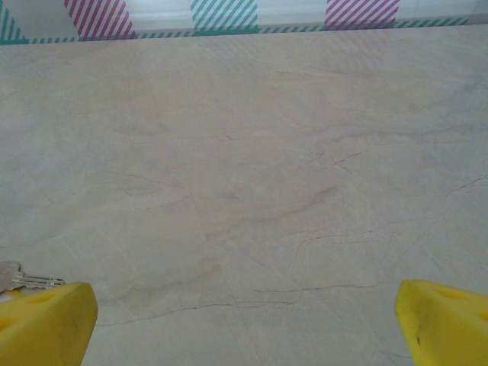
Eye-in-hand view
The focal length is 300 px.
To be level with the silver key blade at (23, 279), the gripper must still advance 7 cm.
Seen from the wrist camera, the silver key blade at (23, 279) is offset from the fingertips by 13 cm left.
